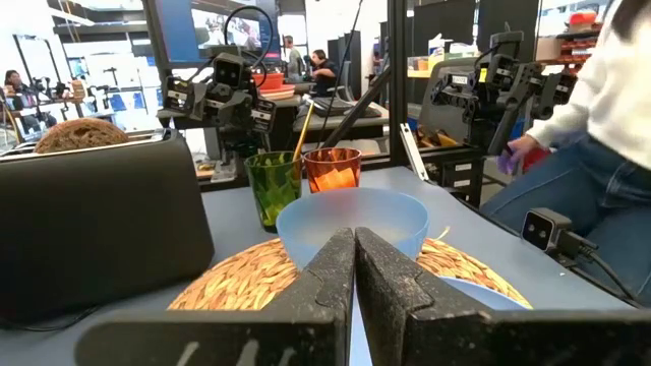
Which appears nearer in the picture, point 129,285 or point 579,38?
point 129,285

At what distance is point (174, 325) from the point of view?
3.4cm

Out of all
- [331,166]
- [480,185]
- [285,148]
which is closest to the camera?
[331,166]

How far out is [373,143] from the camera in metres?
0.99

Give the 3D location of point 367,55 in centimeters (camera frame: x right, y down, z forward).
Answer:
(57.9, -192.0, 482.6)

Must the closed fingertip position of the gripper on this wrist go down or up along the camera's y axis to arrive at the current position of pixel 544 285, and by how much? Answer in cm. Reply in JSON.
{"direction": "down", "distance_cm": 8.5}

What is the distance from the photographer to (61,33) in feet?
13.05

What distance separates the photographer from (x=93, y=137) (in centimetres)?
34.1

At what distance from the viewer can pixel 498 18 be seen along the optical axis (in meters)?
3.25

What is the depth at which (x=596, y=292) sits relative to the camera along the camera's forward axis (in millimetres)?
327

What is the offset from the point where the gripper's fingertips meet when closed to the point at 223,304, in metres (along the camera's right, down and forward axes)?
(-0.121, 0.106, 0.237)

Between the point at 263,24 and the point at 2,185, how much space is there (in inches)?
48.77

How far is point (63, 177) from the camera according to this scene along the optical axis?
31.6 cm

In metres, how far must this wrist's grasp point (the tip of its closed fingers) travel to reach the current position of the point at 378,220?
0.32

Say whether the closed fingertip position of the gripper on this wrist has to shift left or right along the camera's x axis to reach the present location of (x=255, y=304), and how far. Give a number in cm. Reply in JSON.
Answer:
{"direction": "left", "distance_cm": 8.5}

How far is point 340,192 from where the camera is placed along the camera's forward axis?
446 mm

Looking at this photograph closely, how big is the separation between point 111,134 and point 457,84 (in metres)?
0.89

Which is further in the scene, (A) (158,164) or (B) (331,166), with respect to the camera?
(B) (331,166)

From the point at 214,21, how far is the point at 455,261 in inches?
42.04

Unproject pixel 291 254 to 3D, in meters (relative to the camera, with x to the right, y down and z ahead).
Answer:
(-0.037, 0.069, 0.330)

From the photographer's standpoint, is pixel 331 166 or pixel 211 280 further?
pixel 331 166

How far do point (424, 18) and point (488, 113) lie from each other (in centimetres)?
310.9

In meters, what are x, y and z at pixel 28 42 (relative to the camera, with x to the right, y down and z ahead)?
(-3.426, -1.647, 3.735)

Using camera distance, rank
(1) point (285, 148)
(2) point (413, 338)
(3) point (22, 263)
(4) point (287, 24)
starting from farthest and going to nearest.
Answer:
1. (4) point (287, 24)
2. (1) point (285, 148)
3. (3) point (22, 263)
4. (2) point (413, 338)

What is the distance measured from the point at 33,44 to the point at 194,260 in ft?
16.36

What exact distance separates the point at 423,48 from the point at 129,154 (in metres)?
3.60

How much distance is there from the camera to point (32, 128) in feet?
11.69
